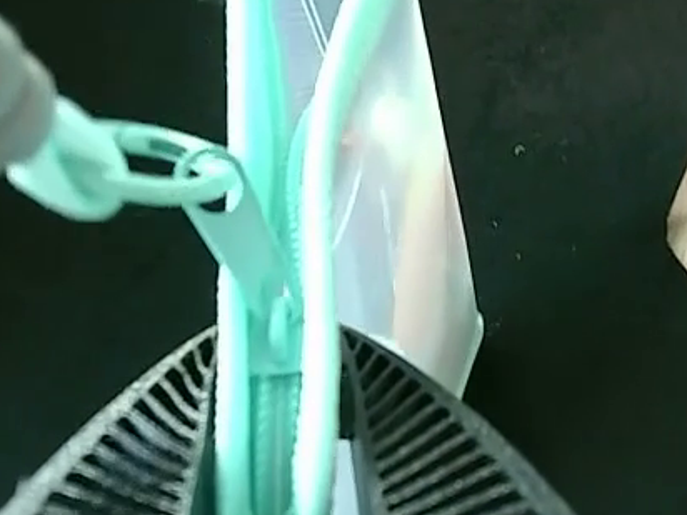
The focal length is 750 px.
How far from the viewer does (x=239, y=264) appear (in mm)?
122

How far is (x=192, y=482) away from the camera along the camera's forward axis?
10.0 cm

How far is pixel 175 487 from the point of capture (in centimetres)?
9.9

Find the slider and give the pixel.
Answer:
(239, 240)

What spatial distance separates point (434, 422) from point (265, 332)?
33 millimetres

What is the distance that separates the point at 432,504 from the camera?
9.5 cm

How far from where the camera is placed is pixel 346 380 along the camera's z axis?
0.395ft

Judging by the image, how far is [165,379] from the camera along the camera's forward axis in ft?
0.385

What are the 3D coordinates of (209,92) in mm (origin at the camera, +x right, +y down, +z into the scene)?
(-104, -128, 584)

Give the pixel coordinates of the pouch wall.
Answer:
(396, 187)

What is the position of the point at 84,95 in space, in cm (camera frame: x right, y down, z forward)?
(-19.4, -12.1, 57.1)

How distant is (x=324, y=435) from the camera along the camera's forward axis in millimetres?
111

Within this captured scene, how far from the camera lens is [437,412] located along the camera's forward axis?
111 mm

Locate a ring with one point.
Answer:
(154,162)
